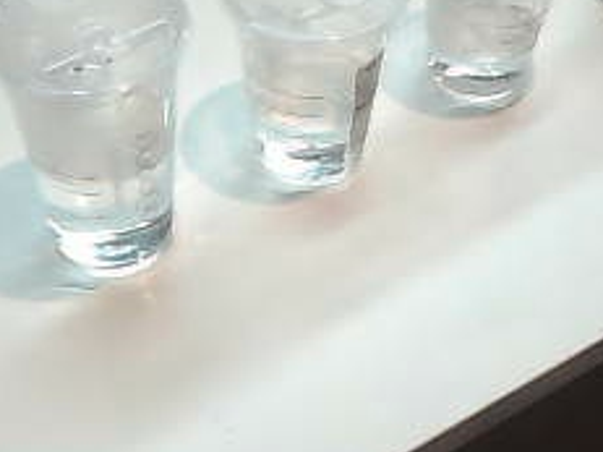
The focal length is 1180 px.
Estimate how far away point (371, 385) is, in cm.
58.1
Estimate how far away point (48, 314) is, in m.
0.61
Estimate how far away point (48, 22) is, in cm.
54.2
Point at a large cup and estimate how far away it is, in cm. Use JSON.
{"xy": [79, 40], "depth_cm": 53.9}
